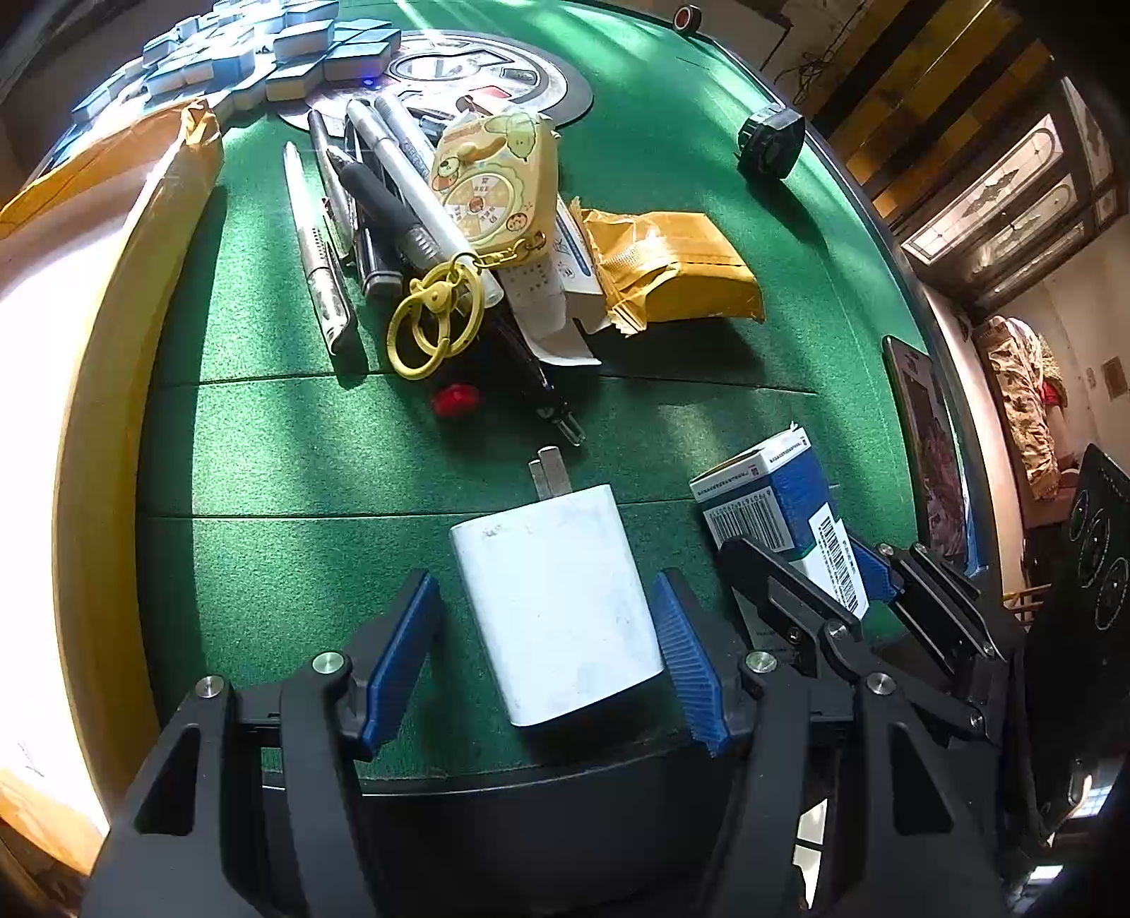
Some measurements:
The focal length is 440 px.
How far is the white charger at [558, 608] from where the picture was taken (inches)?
4.2 inches
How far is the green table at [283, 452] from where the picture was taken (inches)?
4.9 inches
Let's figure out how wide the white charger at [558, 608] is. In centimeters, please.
4.5 centimeters
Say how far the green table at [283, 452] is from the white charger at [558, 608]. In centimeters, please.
9.9 centimeters
